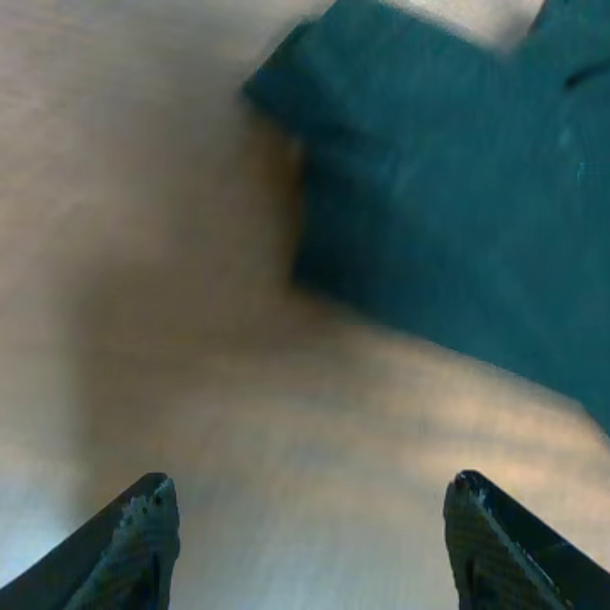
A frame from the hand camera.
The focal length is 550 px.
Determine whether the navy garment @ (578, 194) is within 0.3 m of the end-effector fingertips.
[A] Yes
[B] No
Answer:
[A]
